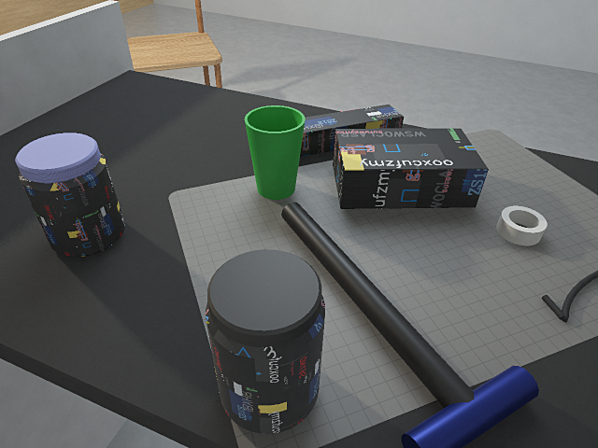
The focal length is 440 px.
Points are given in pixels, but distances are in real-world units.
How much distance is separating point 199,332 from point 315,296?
165mm

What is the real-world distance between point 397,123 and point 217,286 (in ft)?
1.511

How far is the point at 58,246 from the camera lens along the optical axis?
45.0cm

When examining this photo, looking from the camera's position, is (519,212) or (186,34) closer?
(519,212)

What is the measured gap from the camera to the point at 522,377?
33.4 centimetres

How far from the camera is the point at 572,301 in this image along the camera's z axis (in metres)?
0.422

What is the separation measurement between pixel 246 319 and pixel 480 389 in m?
0.192

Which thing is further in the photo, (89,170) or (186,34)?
(186,34)

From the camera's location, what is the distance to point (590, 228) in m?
0.514

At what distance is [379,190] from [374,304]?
0.171m

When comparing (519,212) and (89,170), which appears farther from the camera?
(519,212)

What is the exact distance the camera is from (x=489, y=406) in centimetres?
31.7

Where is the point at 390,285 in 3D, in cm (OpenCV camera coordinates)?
(9.0, 6.1, 44.0)

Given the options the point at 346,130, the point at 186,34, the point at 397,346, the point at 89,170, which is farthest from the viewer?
the point at 186,34

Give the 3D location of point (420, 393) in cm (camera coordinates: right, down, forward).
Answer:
(9.6, 13.4, 35.2)

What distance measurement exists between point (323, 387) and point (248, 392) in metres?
0.089

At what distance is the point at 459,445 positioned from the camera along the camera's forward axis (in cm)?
30.3

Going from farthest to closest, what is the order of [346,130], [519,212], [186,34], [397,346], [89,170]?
[186,34]
[346,130]
[519,212]
[89,170]
[397,346]

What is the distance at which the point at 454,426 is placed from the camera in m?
0.305

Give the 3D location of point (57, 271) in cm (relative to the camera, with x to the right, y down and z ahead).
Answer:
(-24.3, 4.7, 44.8)

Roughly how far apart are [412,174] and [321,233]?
0.133 metres

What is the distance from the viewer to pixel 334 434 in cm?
32.5

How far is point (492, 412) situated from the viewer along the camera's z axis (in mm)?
316
